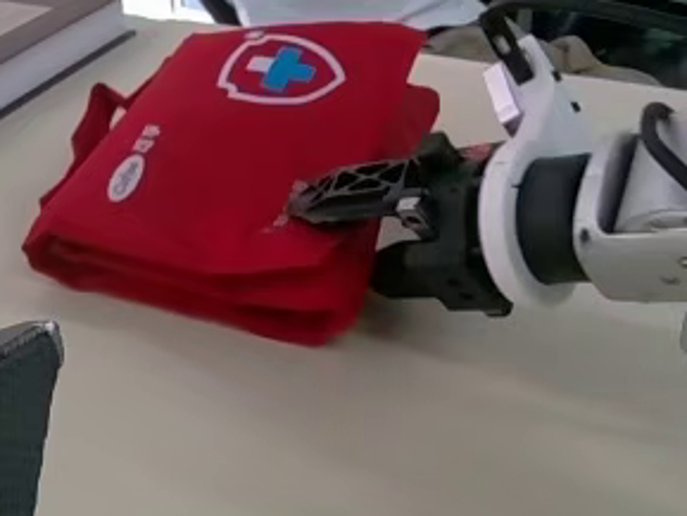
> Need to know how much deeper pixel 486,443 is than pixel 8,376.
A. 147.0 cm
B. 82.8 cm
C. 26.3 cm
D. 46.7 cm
C
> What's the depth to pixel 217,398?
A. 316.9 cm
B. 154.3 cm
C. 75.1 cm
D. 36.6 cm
D
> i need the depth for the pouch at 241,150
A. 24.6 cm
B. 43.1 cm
B
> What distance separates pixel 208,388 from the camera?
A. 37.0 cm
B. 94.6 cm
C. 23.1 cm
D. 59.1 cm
A
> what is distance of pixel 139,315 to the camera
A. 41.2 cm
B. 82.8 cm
A
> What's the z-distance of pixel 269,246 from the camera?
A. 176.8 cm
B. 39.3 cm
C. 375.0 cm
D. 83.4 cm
B
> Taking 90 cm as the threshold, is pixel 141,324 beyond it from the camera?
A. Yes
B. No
B
